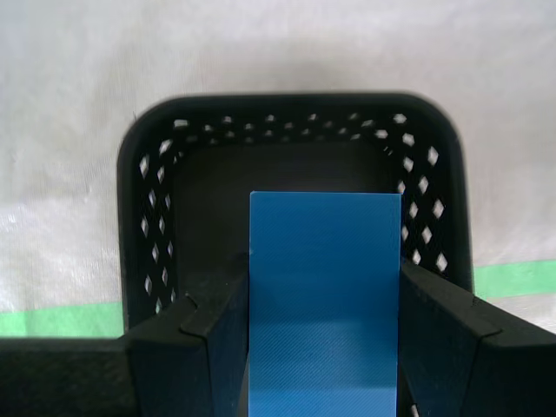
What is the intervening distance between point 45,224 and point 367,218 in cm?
17.0

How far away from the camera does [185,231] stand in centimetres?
18.2

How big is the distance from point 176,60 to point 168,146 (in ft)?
0.201

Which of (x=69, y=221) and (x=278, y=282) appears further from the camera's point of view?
(x=69, y=221)

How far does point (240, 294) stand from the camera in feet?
0.259

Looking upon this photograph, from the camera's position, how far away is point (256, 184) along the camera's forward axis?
0.186 m

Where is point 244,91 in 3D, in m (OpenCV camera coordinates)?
(-0.022, -0.067, 0.187)

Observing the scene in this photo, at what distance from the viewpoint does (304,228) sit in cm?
9.0

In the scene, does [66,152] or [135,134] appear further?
[66,152]

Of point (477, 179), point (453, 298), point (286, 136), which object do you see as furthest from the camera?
point (477, 179)

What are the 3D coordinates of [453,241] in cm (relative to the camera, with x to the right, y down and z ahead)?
(7.1, 1.2, 14.1)

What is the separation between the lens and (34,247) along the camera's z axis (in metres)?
0.175

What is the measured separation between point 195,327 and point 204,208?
128 mm

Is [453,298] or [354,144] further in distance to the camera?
[354,144]

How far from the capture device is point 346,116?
0.498 feet

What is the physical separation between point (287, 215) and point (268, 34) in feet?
0.461

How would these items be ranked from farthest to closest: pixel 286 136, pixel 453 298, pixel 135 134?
pixel 286 136 → pixel 135 134 → pixel 453 298

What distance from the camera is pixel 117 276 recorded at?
17.9 cm

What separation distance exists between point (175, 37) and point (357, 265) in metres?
0.164

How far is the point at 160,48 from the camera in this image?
18.3cm

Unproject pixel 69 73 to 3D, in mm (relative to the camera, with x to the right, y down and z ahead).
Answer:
(-114, -74, 178)

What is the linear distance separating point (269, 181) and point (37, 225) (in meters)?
0.123

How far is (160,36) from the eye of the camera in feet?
0.600
